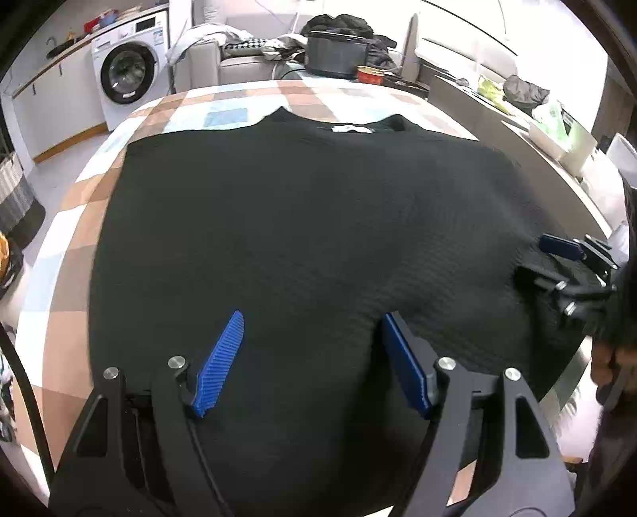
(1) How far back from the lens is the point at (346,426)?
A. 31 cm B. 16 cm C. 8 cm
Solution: C.
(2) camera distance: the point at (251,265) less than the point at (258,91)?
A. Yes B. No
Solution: A.
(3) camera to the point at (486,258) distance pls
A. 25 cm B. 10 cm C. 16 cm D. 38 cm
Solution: C.
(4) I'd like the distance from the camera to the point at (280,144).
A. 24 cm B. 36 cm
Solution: A.
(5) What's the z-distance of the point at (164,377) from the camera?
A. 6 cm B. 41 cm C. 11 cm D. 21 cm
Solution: A.
